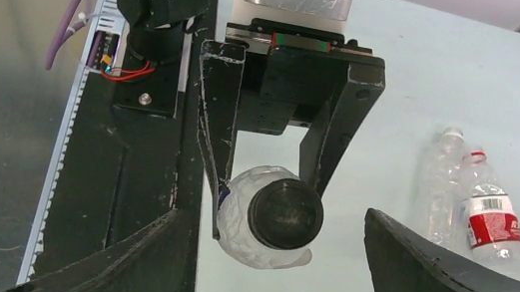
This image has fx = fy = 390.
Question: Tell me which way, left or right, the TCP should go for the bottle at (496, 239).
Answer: right

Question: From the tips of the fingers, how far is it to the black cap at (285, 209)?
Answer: approximately 1.1 centimetres

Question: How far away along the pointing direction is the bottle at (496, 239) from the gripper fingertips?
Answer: approximately 15.9 centimetres

